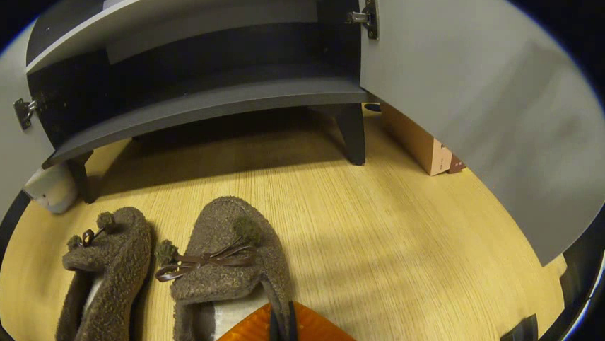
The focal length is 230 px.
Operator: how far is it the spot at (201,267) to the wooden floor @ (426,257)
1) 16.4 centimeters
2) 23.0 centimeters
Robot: 2
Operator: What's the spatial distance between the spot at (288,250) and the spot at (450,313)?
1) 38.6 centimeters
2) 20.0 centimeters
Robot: 2
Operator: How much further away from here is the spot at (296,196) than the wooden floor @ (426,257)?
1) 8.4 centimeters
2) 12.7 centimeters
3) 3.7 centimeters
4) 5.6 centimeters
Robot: 1
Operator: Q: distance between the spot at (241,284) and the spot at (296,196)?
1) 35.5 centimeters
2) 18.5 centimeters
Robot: 2
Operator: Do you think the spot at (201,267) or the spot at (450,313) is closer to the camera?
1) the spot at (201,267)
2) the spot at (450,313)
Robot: 1
